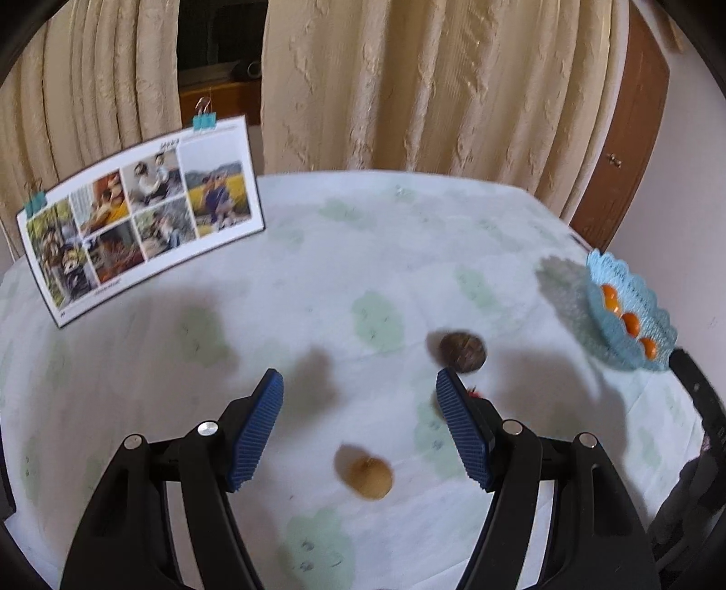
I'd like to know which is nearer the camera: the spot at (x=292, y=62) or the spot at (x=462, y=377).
the spot at (x=462, y=377)

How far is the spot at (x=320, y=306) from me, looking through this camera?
25 centimetres

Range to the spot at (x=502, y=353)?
23 centimetres

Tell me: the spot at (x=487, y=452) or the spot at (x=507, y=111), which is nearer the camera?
the spot at (x=487, y=452)

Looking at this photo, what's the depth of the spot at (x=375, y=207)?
38 centimetres

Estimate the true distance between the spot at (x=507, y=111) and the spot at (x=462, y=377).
83 centimetres

